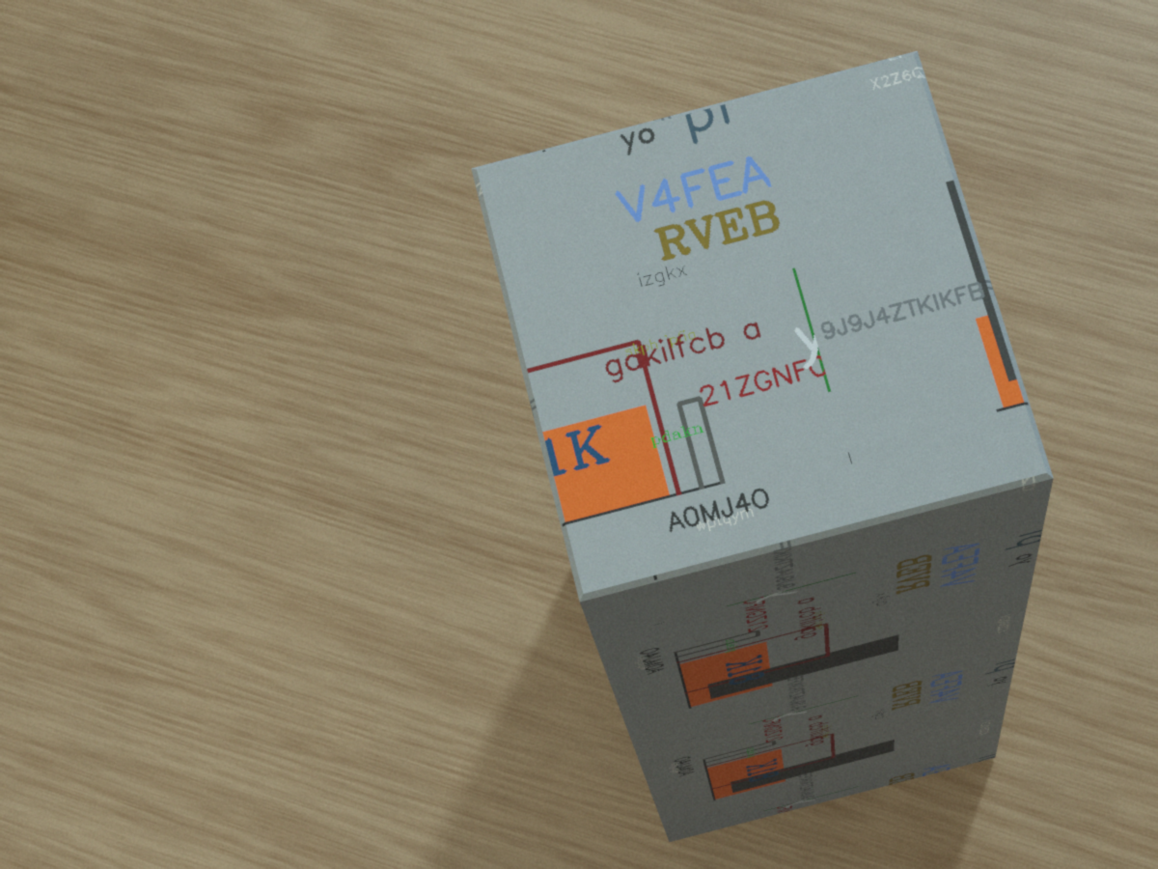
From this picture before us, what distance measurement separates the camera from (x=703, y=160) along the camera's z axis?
15.93 inches

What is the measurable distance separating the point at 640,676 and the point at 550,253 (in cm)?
7.2

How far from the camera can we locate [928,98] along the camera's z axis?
404 millimetres

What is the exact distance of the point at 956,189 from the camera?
0.40 metres

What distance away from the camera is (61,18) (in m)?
0.64

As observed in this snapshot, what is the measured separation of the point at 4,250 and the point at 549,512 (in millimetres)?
141

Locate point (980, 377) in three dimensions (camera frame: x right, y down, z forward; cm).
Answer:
(5.7, -0.8, 38.9)

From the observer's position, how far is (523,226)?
404 millimetres

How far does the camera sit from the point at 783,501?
15.21 inches

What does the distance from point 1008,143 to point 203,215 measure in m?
0.18

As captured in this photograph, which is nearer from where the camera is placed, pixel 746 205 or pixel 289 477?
pixel 746 205

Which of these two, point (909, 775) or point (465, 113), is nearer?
point (909, 775)

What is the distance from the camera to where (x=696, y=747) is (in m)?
0.49

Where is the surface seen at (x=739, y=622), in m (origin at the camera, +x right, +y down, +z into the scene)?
(0.024, 0.029, 0.415)

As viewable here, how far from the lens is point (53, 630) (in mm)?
588

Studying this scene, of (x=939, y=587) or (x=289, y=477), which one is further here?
(x=289, y=477)

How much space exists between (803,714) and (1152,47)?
0.20 m
